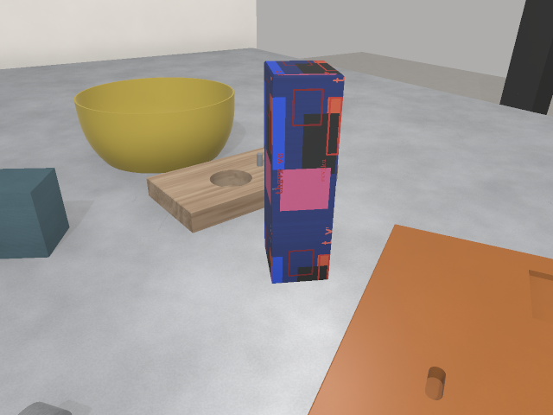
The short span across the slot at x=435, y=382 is 6 millimeters.
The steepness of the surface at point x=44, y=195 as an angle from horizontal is 90°.
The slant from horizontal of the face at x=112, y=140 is 81°.
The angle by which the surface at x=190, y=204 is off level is 1°.
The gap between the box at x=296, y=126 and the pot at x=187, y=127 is 121 millimeters.
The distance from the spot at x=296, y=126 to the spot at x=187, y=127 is 166 millimeters.
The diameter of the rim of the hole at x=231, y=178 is 31 millimeters.
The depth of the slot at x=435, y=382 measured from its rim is 6 millimeters.
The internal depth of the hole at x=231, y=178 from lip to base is 13 millimeters.
